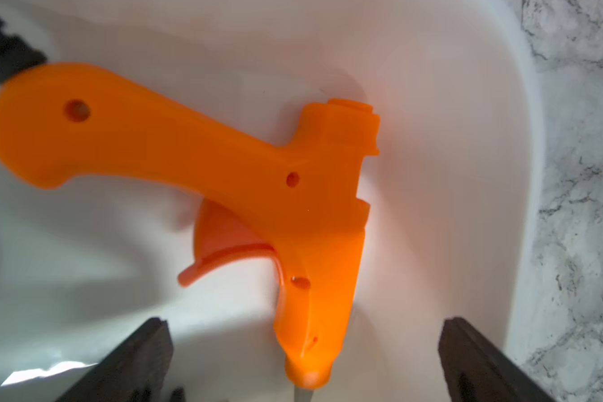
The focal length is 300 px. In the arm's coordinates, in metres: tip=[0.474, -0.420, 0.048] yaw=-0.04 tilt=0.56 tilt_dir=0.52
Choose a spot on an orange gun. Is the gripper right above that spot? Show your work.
Orange gun: at (76, 121)
Where the gripper would land: (289, 317)
Gap right in the picture ~ -0.052 m
Gap up in the picture ~ 0.063 m
Picture right, in the arm's axes = (cos(yaw), sin(yaw)) = (cos(-0.04), sin(-0.04)) = (0.999, -0.040)
Picture up, in the arm's axes = (-sin(yaw), cos(yaw)) = (0.040, 0.999)
Move = gap right * picture right + gap up * picture up = -0.052 * (0.999, -0.040) + 0.063 * (0.040, 0.999) = (-0.049, 0.065) m
New position = tip + move = (0.474, -0.420) + (-0.049, 0.065) = (0.425, -0.355) m
Length of the move = sqrt((-0.049)**2 + 0.065**2) = 0.081 m
Lined up (within 0.02 m)? 0.081 >= 0.02, so no
